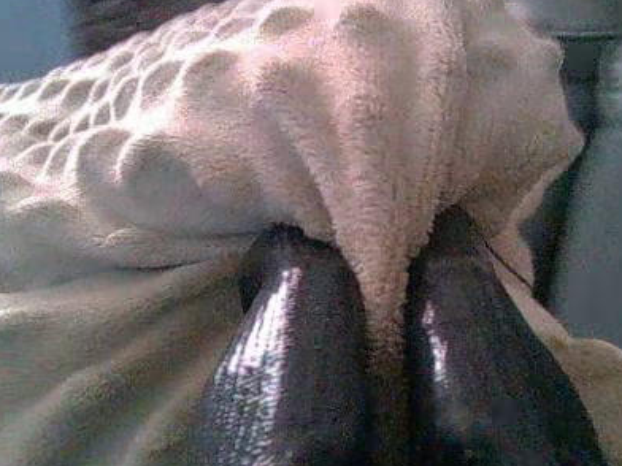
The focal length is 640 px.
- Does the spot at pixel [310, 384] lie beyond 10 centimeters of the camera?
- No
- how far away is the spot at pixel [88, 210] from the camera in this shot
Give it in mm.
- 111 millimeters
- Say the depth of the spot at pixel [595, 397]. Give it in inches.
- 3.4 inches
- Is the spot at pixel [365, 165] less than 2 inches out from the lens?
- No
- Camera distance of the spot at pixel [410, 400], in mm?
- 68 millimeters
